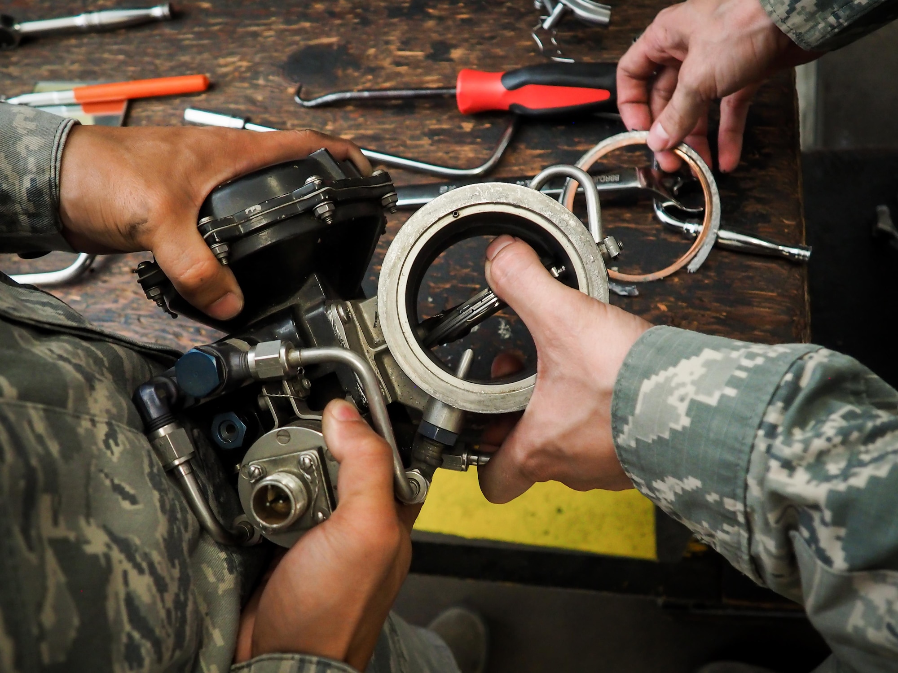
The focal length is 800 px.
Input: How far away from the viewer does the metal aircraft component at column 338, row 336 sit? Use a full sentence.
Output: From the viewpoint of this photo, the metal aircraft component at column 338, row 336 is 20.1 in away.
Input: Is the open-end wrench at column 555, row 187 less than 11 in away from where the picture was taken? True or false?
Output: false
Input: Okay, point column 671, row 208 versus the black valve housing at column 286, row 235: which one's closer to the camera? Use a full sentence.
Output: Checking point column 671, row 208 against the black valve housing at column 286, row 235, the one with less depth is the black valve housing at column 286, row 235.
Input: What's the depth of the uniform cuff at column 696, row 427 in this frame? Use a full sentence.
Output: The image puts the uniform cuff at column 696, row 427 at a depth of 17.3 in.
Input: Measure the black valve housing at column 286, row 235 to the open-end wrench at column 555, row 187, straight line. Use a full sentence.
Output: The open-end wrench at column 555, row 187 lies at a distance from the black valve housing at column 286, row 235 of about 10.5 in.
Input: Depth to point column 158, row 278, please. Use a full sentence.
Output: The z-distance from the camera to point column 158, row 278 is 20.0 in.
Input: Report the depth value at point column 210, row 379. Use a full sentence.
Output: Point column 210, row 379 appears at a camera distance of 18.6 in.
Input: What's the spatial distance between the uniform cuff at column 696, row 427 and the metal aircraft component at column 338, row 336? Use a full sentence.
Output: The direct distance between the uniform cuff at column 696, row 427 and the metal aircraft component at column 338, row 336 works out to 8.9 in.
